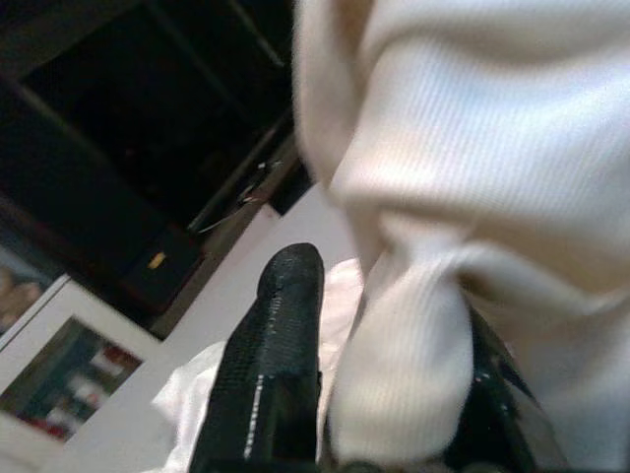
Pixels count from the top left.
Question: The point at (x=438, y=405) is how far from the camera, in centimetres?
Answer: 5.5 centimetres

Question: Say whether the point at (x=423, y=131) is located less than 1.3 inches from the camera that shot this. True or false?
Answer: False

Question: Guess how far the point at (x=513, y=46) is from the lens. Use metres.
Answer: 0.060 metres

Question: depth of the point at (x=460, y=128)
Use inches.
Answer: 2.4 inches

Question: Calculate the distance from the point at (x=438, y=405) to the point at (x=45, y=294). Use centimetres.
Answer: 115.3 centimetres

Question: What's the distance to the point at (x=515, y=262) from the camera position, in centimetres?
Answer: 6.1 centimetres

